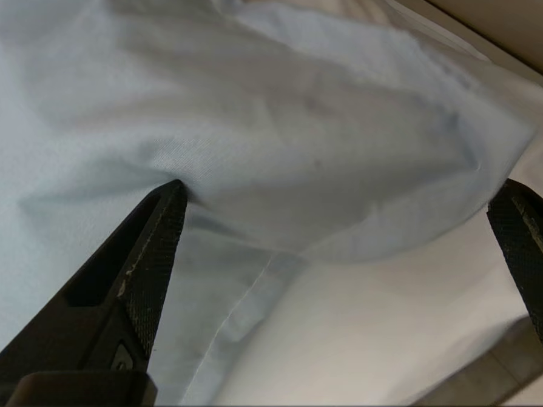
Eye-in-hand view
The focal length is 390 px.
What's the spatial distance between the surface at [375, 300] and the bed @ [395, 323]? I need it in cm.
1.7 centimeters
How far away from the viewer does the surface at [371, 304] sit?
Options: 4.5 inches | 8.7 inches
8.7 inches
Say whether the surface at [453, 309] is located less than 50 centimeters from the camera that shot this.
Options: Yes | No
Yes
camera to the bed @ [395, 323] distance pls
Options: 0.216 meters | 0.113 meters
0.216 meters
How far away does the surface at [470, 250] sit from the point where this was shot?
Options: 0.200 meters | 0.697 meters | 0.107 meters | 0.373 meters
0.200 meters
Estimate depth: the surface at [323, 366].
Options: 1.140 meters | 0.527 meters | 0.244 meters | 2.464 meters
0.244 meters
